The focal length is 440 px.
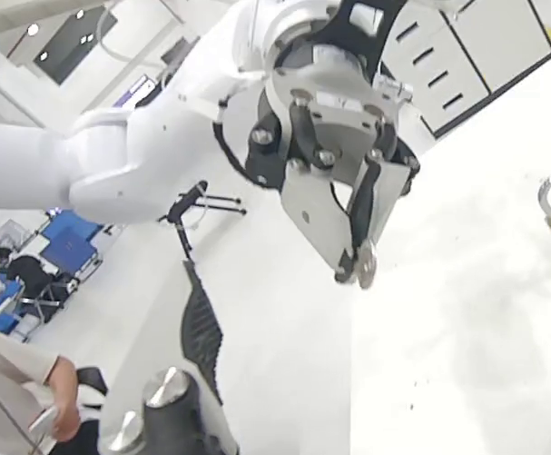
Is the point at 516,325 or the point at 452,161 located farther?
the point at 452,161

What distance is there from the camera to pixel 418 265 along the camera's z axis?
1.468 ft

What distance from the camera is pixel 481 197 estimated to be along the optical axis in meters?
0.436

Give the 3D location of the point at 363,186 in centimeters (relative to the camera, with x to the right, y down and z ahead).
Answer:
(4.0, -1.9, 19.3)

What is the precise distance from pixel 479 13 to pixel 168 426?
2.232m

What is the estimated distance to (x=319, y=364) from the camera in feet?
5.754

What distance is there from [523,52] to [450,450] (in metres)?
2.171

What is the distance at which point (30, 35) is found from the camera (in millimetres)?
5606

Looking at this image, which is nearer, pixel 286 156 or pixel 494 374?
pixel 286 156

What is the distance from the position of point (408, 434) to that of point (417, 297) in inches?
5.51

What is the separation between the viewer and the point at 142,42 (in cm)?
581.7

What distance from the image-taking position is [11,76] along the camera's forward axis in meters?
4.756

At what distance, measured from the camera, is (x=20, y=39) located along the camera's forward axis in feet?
18.306

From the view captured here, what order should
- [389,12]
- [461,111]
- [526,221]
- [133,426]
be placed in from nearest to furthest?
[133,426] < [389,12] < [526,221] < [461,111]

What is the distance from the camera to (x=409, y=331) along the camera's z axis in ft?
1.277

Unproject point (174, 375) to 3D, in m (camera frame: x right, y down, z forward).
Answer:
(-0.019, 0.028, 0.089)

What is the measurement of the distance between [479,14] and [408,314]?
1948 mm

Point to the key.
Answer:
(366, 275)
